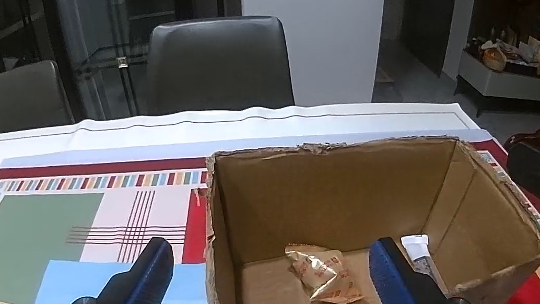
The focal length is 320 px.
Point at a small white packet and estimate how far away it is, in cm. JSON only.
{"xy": [415, 244], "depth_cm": 32.4}
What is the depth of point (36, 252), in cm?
33.7
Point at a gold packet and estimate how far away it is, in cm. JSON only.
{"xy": [322, 270], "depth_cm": 28.1}
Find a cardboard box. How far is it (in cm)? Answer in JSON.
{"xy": [342, 197], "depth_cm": 29.1}
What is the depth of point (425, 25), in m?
2.70
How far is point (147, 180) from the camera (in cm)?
45.4
